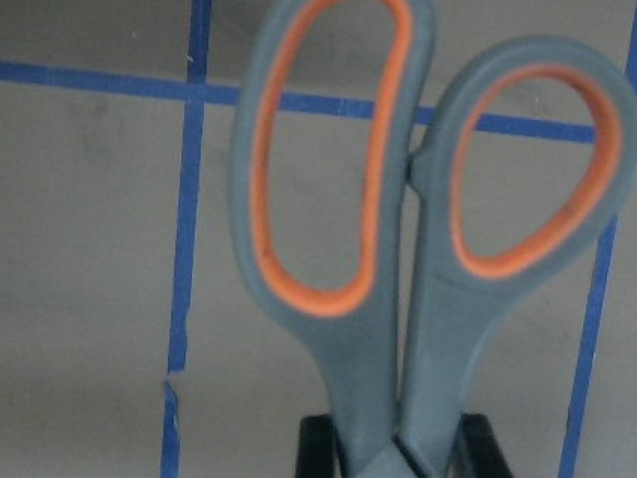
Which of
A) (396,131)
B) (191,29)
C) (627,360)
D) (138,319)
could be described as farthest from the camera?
(627,360)

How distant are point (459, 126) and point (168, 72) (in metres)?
0.259

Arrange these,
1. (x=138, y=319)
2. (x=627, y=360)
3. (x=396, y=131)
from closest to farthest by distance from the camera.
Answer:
1. (x=396, y=131)
2. (x=138, y=319)
3. (x=627, y=360)

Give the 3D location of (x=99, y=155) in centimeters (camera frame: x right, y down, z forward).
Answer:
(-11.5, -4.4, 36.7)

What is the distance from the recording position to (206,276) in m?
0.387

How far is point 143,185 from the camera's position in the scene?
37.3cm

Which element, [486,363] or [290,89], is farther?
[486,363]

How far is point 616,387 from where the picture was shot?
422mm

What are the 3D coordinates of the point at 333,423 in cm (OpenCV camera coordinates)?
(0.3, 4.0, 15.1)

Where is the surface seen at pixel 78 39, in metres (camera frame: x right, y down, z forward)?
(-0.122, -0.102, 0.354)

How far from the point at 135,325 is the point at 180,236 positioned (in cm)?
5.7

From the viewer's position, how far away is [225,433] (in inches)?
16.07

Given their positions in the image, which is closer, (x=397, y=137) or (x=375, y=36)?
(x=397, y=137)

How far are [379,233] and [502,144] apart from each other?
26.6 cm

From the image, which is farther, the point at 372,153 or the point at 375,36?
the point at 375,36

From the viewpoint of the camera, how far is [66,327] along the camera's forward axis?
0.387 m

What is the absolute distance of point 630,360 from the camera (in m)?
0.418

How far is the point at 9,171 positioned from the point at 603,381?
358 mm

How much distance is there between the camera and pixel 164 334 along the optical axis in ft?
1.286

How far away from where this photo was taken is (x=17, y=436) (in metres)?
0.399

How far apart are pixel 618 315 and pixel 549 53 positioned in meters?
0.321

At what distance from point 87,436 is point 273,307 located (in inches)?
11.88

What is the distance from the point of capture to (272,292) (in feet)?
0.468
